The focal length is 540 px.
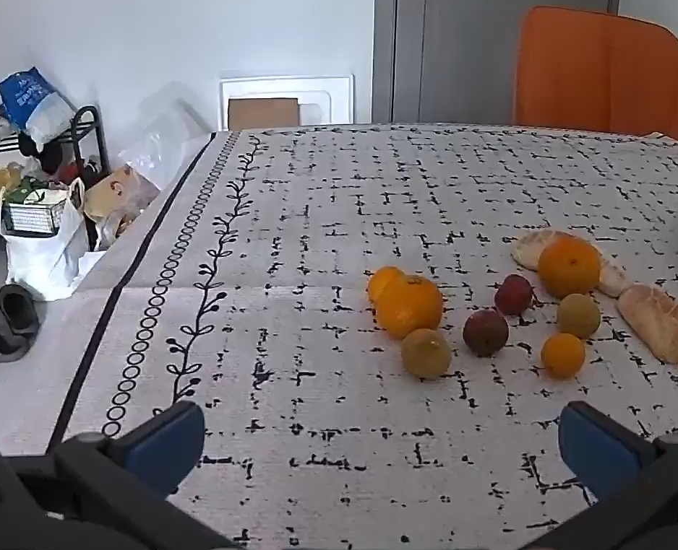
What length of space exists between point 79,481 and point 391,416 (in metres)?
0.199

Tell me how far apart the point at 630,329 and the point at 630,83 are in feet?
2.574

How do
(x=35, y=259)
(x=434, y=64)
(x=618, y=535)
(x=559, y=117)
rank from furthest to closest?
(x=434, y=64)
(x=35, y=259)
(x=559, y=117)
(x=618, y=535)

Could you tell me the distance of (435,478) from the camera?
8.98 inches

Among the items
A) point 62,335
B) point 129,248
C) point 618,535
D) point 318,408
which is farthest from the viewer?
point 129,248

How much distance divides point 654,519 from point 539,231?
0.346 m

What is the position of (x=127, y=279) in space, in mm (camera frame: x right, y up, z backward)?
(-151, -3, -365)

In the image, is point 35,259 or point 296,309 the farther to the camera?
point 35,259

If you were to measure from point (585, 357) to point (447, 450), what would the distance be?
10.0cm

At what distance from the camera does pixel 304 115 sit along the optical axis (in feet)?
5.934

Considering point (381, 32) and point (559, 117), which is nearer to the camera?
point (559, 117)

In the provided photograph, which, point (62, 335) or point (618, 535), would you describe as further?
point (62, 335)

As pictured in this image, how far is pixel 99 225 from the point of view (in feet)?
5.498

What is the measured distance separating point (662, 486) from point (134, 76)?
1.979 m

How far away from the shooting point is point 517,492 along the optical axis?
0.219 meters

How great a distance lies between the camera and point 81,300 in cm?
34.3

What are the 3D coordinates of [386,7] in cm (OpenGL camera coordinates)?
(14.2, 88.7, -162.5)

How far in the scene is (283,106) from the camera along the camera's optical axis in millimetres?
1773

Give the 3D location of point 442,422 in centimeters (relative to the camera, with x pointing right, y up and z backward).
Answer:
(5.0, -7.3, -25.7)

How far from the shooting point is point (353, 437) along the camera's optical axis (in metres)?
0.250

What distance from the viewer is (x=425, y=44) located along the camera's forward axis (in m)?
1.692

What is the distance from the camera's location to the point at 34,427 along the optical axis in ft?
0.818

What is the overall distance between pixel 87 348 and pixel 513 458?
249 millimetres
